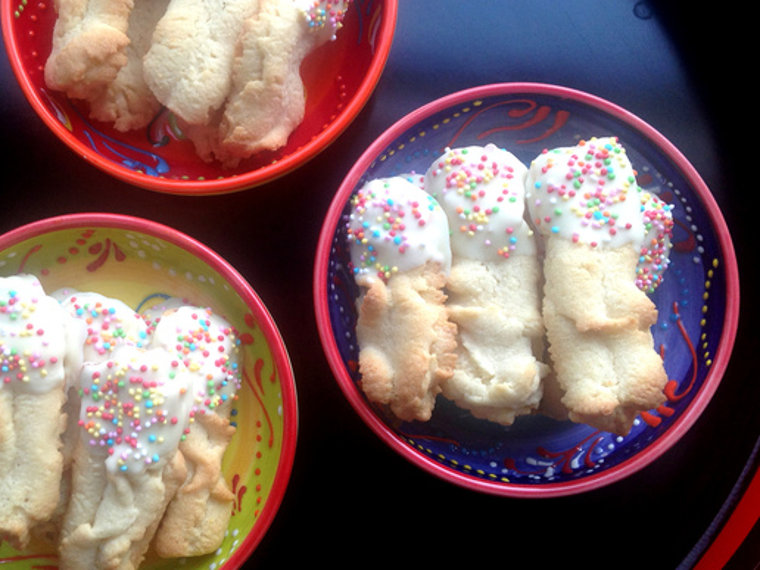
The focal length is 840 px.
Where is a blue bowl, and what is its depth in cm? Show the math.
Location: (678, 298)
Endpoints: (486, 86), (598, 486)
Span in the image = √((598 − 486)² + (486 − 86)²) = 415 px
Physical span ≈ 12.3 cm
Distance = focal length × physical span / span in the image = 840 × 12.3 / 415 = 24.9 cm
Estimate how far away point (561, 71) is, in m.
0.265
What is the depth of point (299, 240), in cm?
26.0
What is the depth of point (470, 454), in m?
0.251
